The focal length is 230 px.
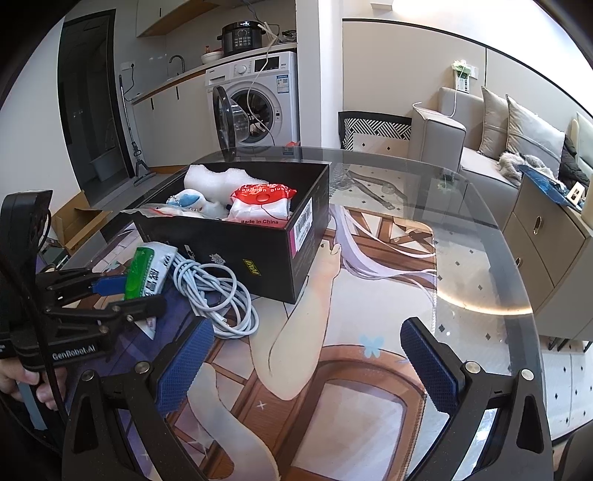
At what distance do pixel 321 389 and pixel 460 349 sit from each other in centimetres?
11.3

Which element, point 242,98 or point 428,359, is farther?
point 242,98

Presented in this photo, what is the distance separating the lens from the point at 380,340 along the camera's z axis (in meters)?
0.15

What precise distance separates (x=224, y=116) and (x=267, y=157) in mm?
1007

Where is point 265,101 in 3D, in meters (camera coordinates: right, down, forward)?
(-0.237, -0.872, 1.050)

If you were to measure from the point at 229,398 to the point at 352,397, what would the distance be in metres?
0.08

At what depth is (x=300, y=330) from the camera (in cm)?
16.5

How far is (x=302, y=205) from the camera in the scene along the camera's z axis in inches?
6.18

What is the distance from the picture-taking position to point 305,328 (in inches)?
6.54

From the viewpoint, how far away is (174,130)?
1.47m

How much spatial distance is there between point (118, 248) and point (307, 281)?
290 mm

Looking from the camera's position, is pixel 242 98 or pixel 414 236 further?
pixel 242 98

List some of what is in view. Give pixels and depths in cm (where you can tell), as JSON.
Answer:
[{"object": "coiled white cable", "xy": [219, 292]}, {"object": "glass table", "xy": [478, 266]}, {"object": "washing machine", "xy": [259, 100], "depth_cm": 105.3}, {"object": "black box", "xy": [256, 237], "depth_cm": 14.4}, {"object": "red-topped packet", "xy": [261, 204], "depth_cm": 17.6}]

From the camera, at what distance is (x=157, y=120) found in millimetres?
1433

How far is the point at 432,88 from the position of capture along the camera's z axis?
1058 mm

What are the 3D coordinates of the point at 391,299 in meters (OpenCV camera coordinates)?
(0.071, 0.036, 0.181)

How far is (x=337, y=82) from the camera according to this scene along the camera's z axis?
116.3 centimetres

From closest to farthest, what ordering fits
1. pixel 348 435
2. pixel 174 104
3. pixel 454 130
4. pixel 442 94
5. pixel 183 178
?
pixel 348 435 → pixel 183 178 → pixel 454 130 → pixel 442 94 → pixel 174 104
